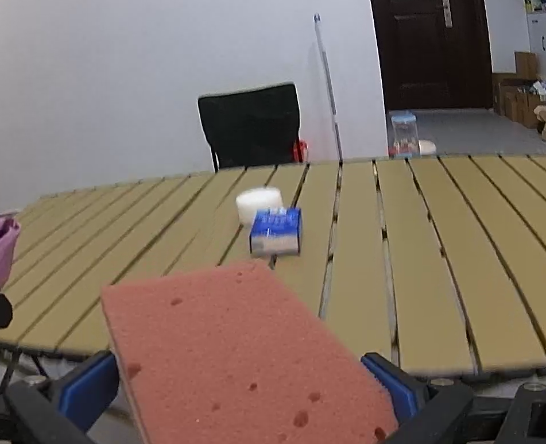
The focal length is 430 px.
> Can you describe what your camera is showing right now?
A pink, porous block is close to my camera, between the blue-padded fingers of my gripper. Beyond it, a small blue and white box and a white round object sit on a slatted tan table. A black chair, a pale wall and a dark door are in the background.
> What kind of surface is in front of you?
It's a tan table top made of slats with dark gaps between them.
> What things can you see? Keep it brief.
Pink sponge-like block, blue and white box, white round object, slatted table, black chair, clear container, dark door, cardboard boxes.
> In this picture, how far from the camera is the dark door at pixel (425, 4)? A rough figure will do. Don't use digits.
twelve feet
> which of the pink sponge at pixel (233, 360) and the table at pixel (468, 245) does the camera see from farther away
the table
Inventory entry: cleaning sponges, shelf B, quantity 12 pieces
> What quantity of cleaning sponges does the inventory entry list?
The entry lists 12 pieces.
